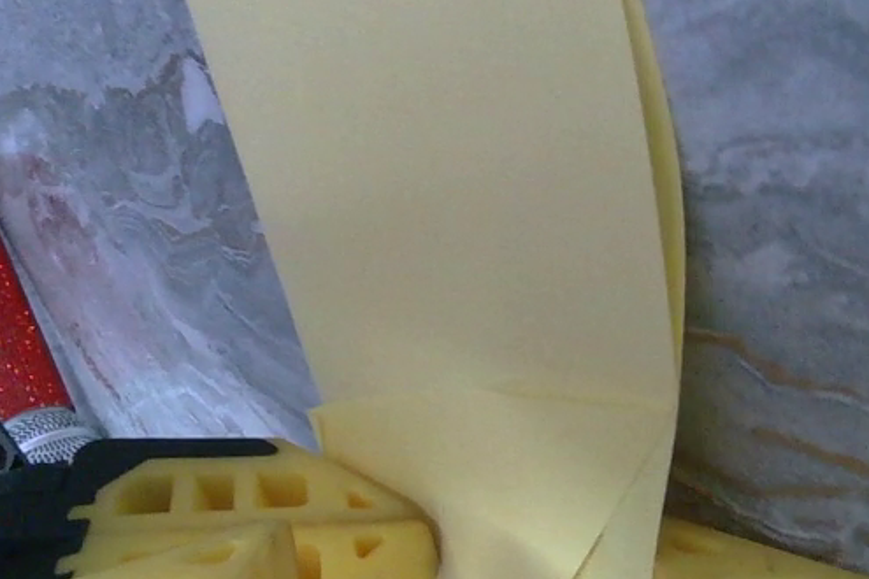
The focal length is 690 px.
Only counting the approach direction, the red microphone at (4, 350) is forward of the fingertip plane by 229 mm.
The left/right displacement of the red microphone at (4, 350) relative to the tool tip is 223 mm left.
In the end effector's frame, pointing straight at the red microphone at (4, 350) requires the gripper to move down.
